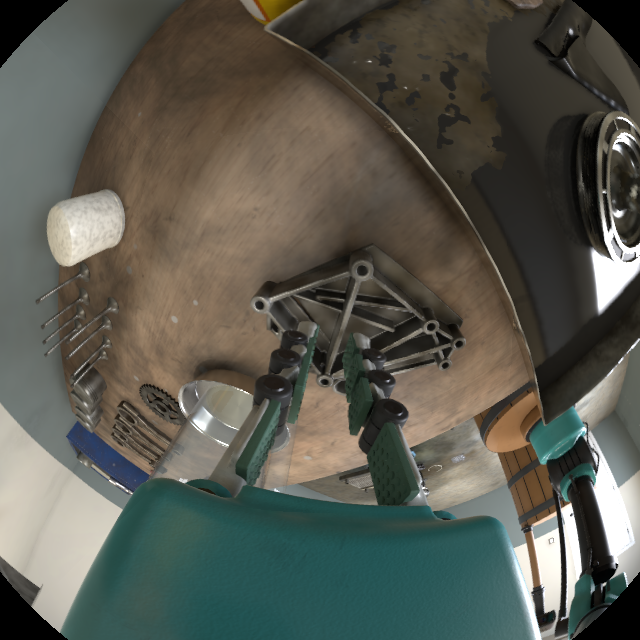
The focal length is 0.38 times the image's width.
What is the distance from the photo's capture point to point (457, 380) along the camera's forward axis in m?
0.252

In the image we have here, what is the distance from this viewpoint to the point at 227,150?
0.515 feet

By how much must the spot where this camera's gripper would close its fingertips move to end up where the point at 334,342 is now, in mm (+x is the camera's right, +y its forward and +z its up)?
(6, 60, 3)

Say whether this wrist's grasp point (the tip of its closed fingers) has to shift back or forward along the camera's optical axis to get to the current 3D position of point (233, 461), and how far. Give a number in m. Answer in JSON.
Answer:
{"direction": "back", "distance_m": 0.091}

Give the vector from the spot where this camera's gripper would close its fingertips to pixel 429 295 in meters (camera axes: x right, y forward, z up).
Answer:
(0.089, 0.051, 0.043)

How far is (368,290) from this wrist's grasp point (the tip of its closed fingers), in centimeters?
8.1

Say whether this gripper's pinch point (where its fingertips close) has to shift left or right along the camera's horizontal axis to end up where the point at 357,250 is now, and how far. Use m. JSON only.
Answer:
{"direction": "right", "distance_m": 0.023}

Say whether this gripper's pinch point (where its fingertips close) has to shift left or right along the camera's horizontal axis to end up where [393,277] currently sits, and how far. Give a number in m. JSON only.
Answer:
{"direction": "right", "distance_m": 0.054}

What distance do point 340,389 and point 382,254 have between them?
14.1 centimetres

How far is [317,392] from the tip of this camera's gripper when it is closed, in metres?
0.148

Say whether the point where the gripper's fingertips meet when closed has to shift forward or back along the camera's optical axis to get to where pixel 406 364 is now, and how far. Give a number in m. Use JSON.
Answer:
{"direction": "forward", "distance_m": 0.092}

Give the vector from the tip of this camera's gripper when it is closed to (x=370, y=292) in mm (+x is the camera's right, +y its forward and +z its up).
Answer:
(36, 56, 45)

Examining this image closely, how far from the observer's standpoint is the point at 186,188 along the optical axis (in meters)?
0.175

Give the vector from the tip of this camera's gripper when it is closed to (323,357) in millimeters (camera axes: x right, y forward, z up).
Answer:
(-3, 86, -14)

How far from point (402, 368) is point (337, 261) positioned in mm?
128

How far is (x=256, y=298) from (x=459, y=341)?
7.18 inches

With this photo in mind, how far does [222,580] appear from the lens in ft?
0.060

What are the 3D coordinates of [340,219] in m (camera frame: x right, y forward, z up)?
(0.016, 0.181, 0.079)

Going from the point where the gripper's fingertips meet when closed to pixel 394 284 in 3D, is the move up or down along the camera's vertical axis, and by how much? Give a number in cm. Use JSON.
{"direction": "up", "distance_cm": 5.2}

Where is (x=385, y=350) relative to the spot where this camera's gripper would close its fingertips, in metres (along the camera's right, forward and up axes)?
(0.051, 0.060, -0.005)
